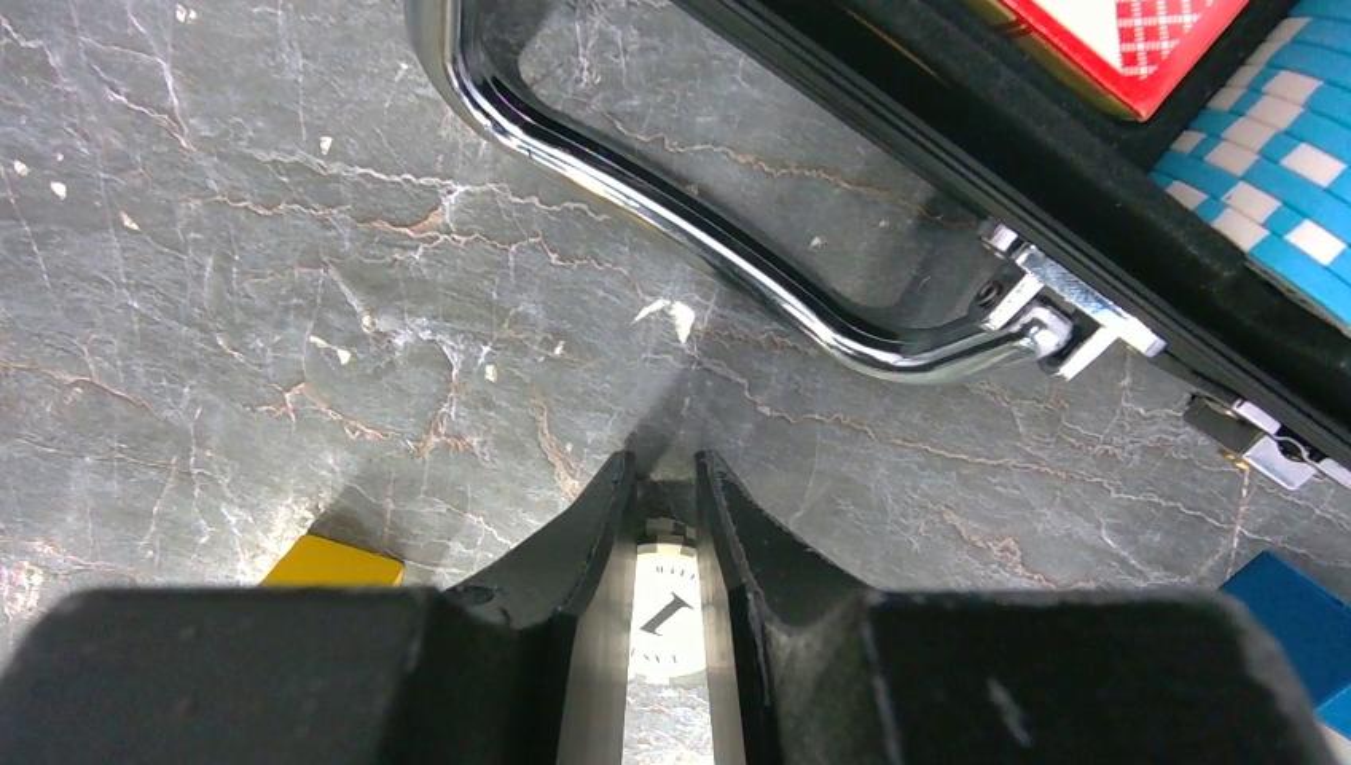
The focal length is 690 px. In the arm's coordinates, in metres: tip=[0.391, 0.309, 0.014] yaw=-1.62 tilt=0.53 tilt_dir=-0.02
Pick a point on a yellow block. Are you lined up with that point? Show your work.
Yellow block: at (321, 564)
Spot straight below the gripper: (667, 457)
Offset right in the image ≈ -0.079 m
Offset up in the image ≈ -0.024 m
Image right, in the arm's axes = (cos(yaw), sin(yaw)) = (cos(-1.62), sin(-1.62)) = (-0.049, -0.999)
Image up, in the arm's axes = (-sin(yaw), cos(yaw)) = (0.999, -0.049)
Move = offset right × image right + offset up × image up = -0.079 × (-0.049, -0.999) + (-0.024) × (0.999, -0.049) = (-0.020, 0.080) m
Target = tip + move = (0.391, 0.309) + (-0.020, 0.080) = (0.371, 0.389) m
Distance to move = √((-0.020)² + 0.080²) = 0.082 m
Lined up (within 0.02 m)? 0.082 ≥ 0.02, so no
